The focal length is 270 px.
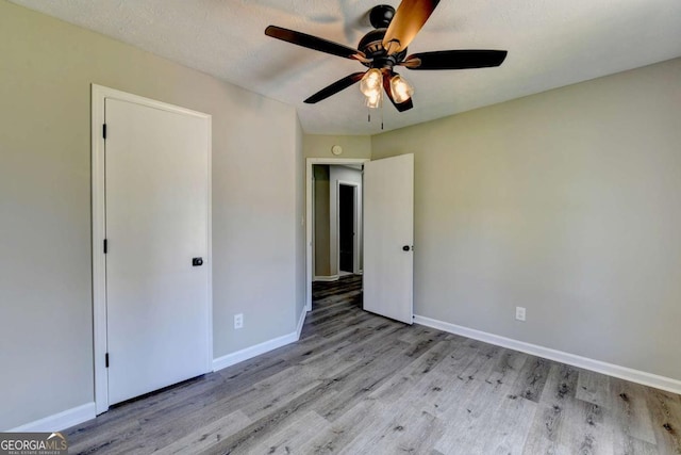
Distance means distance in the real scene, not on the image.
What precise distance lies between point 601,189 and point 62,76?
12.5ft

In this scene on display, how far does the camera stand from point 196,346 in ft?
7.04

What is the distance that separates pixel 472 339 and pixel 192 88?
3.43m

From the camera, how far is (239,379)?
2.13 m

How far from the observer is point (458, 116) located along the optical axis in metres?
2.98

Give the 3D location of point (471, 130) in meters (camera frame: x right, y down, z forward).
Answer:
(1.38, -1.02, 2.89)

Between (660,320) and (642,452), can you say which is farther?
(660,320)

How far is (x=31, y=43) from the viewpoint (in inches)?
59.1

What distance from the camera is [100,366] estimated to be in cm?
173

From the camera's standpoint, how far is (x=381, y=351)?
2594mm

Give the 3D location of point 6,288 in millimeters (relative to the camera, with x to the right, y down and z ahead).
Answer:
(-1755, 319, 1445)

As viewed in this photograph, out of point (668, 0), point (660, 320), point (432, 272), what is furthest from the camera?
point (432, 272)

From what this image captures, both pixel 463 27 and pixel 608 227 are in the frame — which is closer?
pixel 463 27

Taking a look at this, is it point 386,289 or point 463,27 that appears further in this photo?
point 386,289

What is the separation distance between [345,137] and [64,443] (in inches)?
142

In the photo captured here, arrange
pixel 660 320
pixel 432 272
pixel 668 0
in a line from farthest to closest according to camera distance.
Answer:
pixel 432 272 > pixel 660 320 > pixel 668 0

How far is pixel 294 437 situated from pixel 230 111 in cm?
238

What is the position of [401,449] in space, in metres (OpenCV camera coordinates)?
(0.33, 1.20, 1.48)

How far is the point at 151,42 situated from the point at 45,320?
179cm

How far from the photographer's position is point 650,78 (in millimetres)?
2021

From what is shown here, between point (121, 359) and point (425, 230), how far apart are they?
9.73 ft

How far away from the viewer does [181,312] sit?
2061mm

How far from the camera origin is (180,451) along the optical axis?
1458 mm
